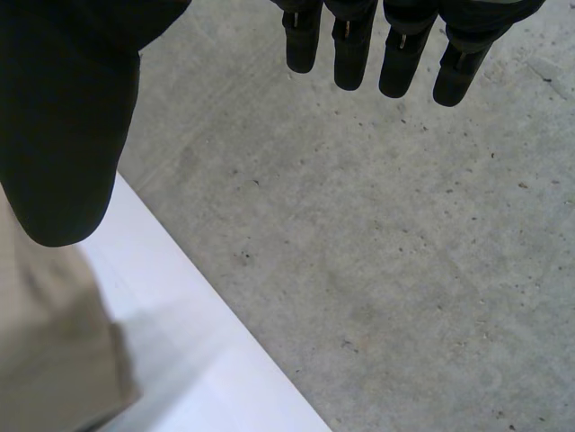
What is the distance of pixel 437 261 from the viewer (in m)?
0.510

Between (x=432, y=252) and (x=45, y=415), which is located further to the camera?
(x=432, y=252)

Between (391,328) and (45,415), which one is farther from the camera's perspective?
(391,328)

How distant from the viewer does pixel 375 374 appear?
1.733ft

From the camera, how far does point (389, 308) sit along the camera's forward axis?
1.717 ft

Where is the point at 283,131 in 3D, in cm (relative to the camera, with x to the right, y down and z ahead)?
(-0.2, -12.6, 55.1)

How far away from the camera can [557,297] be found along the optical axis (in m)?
0.481

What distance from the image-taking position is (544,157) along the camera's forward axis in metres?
0.482

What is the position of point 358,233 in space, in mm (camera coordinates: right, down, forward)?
(111, 31, 531)

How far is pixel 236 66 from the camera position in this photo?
1.854 feet

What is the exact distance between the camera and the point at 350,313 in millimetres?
534

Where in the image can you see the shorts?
(45, 359)

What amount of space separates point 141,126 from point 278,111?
239mm

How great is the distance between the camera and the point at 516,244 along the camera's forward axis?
0.490 m

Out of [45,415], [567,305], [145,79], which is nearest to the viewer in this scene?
[45,415]

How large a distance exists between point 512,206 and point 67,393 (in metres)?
0.550

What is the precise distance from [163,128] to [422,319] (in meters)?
0.507

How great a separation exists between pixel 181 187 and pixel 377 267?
1.105ft
